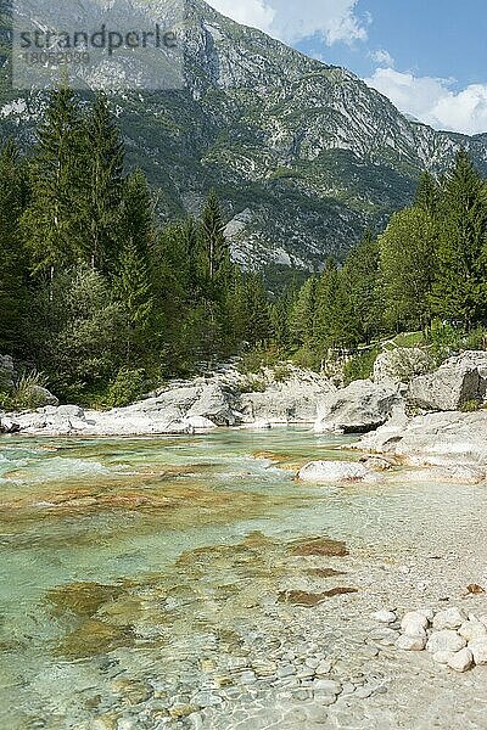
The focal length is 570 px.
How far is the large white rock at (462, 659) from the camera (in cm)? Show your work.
Opposite edges: (447, 661), (473, 661)
True size ≈ 22.2 cm
Size in the image = 473 − 447 = 26 px
Depth = focal length × true size ÷ size in the image = 570 × 22.2 ÷ 26 = 486.7 cm
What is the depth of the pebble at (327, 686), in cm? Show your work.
Opposite edges: (313, 687), (342, 688)
True size ≈ 24.2 cm
Size in the image = √((342 − 313)² + (688 − 687)²) = 29 px
Depth = focal length × true size ÷ size in the image = 570 × 24.2 ÷ 29 = 475.7 cm
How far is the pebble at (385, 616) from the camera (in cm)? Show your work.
Opposite edges: (371, 615), (396, 618)
True size ≈ 26.9 cm
Size in the image = √((396 − 371)² + (618 − 615)²) = 25 px
Depth = focal length × true size ÷ size in the image = 570 × 26.9 ÷ 25 = 613.3 cm
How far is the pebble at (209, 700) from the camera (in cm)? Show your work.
Opposite edges: (191, 702), (221, 697)
True size ≈ 24.5 cm
Size in the image = √((221 − 191)² + (702 − 697)²) = 30 px
Depth = focal length × true size ÷ size in the image = 570 × 24.5 ÷ 30 = 465.5 cm
